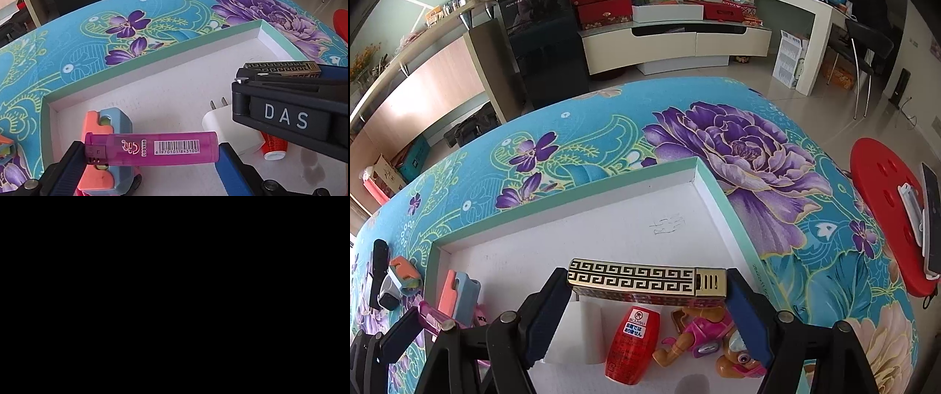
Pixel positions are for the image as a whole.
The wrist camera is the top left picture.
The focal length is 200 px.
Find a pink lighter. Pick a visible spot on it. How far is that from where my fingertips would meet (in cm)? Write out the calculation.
Where the fingertips would meet: pixel (148, 141), depth ≈ 13.1 cm
Pink lighter: pixel (152, 148), depth ≈ 11.1 cm
Ahead = object depth − fingertip depth = 11.1 − 13.1 = -2.0 cm
Right of the fingertips ≈ 0.2 cm
Down from the fingertips ≈ -0.1 cm
Straight-line distance = √(ahead² + right² + down²) = √((-2.0)² + 0.2² + (-0.1)²) = 2.0 cm
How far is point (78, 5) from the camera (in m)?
1.108
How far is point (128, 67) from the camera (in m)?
0.207
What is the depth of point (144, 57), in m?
0.206
